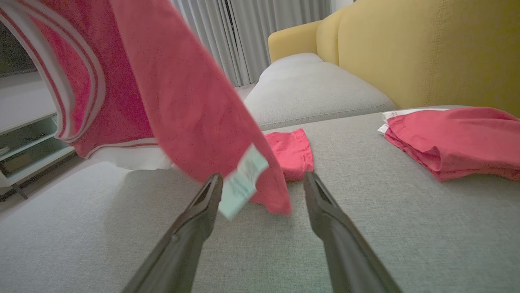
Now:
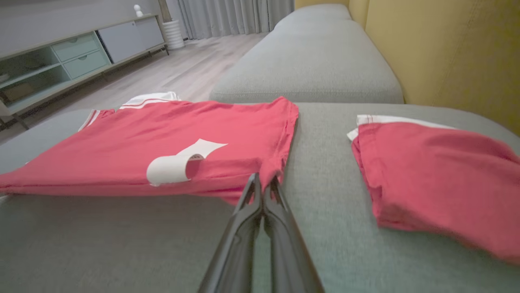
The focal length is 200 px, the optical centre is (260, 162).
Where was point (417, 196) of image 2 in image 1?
[463, 147]
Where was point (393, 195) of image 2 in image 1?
[447, 149]
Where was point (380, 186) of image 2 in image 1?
[434, 147]
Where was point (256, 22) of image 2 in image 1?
[237, 78]
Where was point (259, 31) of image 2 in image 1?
[241, 85]
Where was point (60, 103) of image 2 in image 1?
[58, 170]
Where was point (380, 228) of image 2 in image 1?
[442, 182]
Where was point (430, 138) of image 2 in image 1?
[448, 114]
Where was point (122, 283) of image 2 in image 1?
[239, 271]
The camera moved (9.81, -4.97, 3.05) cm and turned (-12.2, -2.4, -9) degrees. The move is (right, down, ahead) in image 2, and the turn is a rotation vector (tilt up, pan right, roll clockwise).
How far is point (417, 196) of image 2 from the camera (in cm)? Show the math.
Same point in image 1: (463, 147)
Lens distortion: too large to triangulate
Estimated depth ≈ 15.6 cm
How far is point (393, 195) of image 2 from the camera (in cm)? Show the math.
Same point in image 1: (447, 149)
Lens distortion: too large to triangulate
Estimated depth ≈ 15.6 cm
